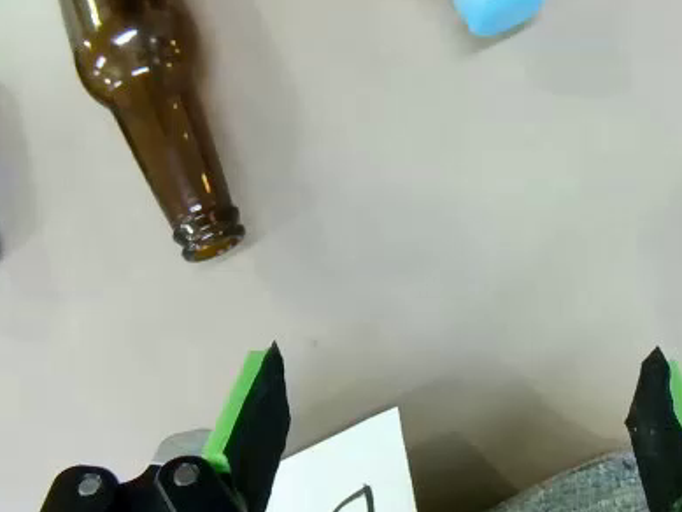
> Estimate the camera's range to the brown bottle at (141, 49).
23.1 centimeters
> Which object lies further away from the lens, point (660, 293) or point (13, 211)?
Point (13, 211)
> I'd like the distance from the camera to point (148, 42).
23.2 centimeters
> I want to know how far point (227, 305) is from the camera.
25.9 centimeters
> Determine whether point (504, 92) is positioned at a distance of less than 30 centimeters from the camera. Return a boolean.
True
> How far is point (491, 323) from me, looking through this camera?
22.5 centimeters
> Estimate the camera's range to point (305, 253).
24.9 centimeters
